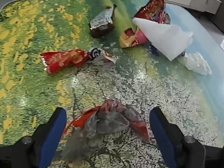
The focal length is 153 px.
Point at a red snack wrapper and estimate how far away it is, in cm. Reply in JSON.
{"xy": [66, 60], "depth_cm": 19.6}
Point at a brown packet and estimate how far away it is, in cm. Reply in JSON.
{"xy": [101, 21], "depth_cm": 24.9}
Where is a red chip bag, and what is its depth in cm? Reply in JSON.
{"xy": [153, 9], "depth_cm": 29.3}
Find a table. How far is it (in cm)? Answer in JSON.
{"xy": [16, 56], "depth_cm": 21.0}
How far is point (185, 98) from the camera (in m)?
0.21
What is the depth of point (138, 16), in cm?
31.6
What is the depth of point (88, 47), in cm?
24.7
